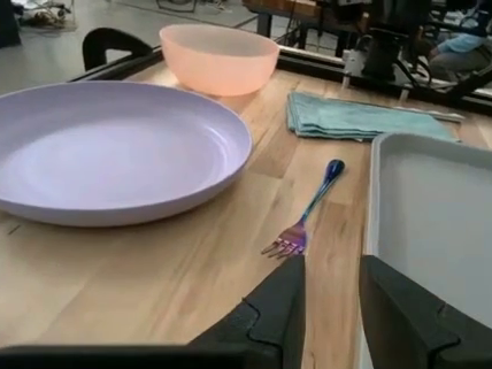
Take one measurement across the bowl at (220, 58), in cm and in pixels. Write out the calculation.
Real size ≈ 15.5 cm
Opposite edges: (164, 53), (274, 69)
Size in pixels = √((274 − 164)² + (69 − 53)²) = 111 px
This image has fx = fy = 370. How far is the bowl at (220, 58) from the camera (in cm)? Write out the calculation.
Distance = focal length × real size / size in pixels = 370 × 15.5 / 111 = 51.7 cm
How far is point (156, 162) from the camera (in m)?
0.360
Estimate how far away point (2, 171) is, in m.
0.312
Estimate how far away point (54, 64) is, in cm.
282.2
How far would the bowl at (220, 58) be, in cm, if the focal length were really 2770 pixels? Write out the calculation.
Distance = focal length × real size / size in pixels = 2770 × 15.5 / 111 = 386.8 cm
